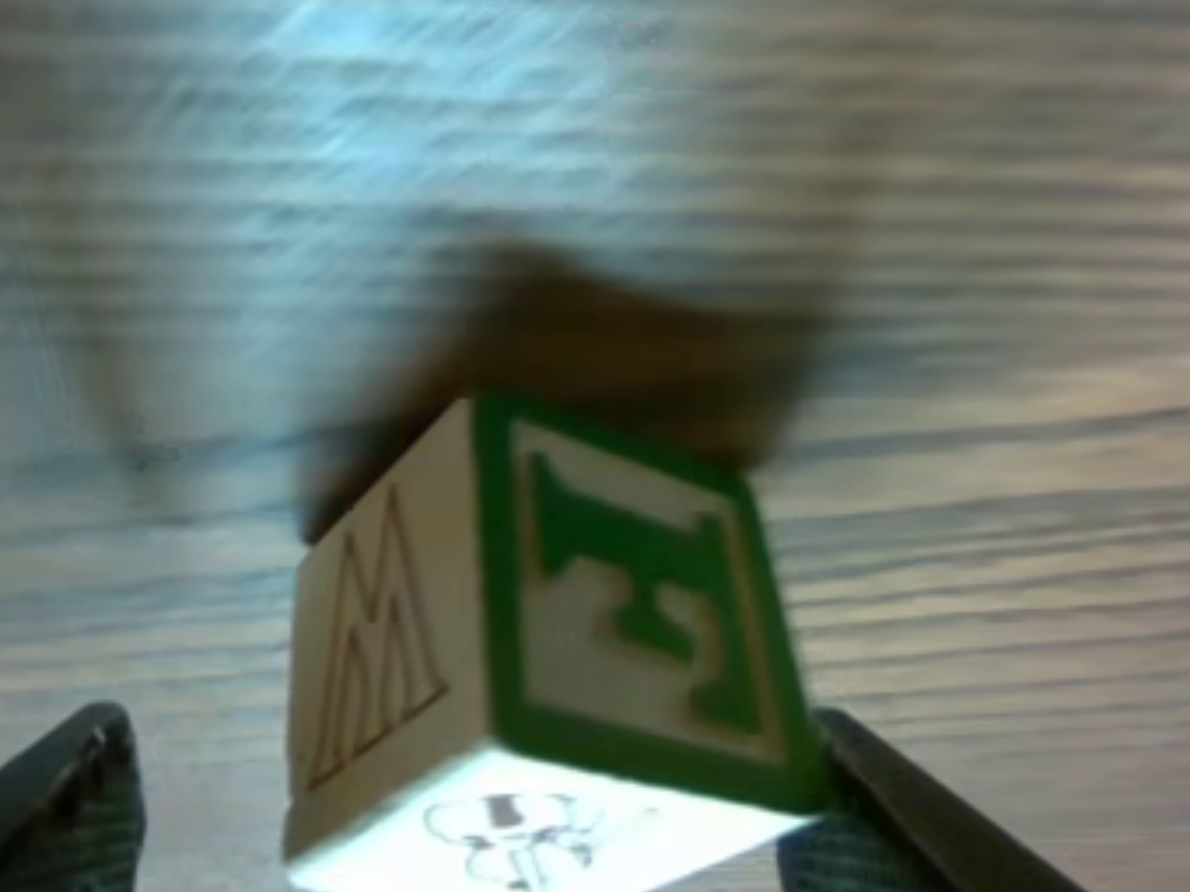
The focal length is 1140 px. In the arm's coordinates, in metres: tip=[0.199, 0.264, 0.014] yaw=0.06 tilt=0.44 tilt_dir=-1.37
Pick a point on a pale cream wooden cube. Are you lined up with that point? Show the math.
Pale cream wooden cube: pixel (547, 711)
Spot straight below the gripper: (452, 768)
Error right in the image ~ 0.006 m
Error up in the image ~ 0.023 m
Image right, in the arm's axes = (cos(yaw), sin(yaw)) = (cos(0.06), sin(0.06)) = (0.998, 0.060)
Image up, in the arm's axes = (-sin(yaw), cos(yaw)) = (-0.060, 0.998)
Move = error right * image right + error up * image up = 0.006 * (0.998, 0.060) + 0.023 * (-0.060, 0.998) = (0.005, 0.023) m
Goal = tip + move = (0.199, 0.264) + (0.005, 0.023) = (0.204, 0.287) m
Length of the move = sqrt(0.005**2 + 0.023**2) = 0.024 m
Lined up (within 0.02 m)? 0.024 >= 0.02, so no
